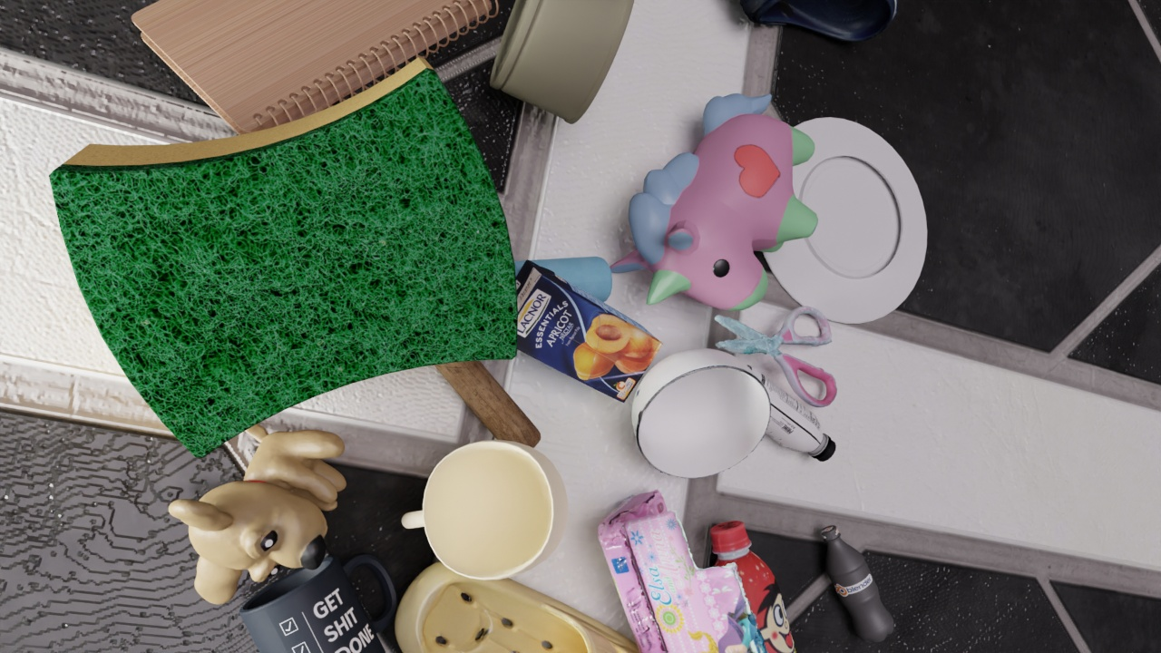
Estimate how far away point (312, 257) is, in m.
0.504
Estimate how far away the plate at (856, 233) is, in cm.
82.1
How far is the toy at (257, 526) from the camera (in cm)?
57.0
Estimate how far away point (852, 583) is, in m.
0.743
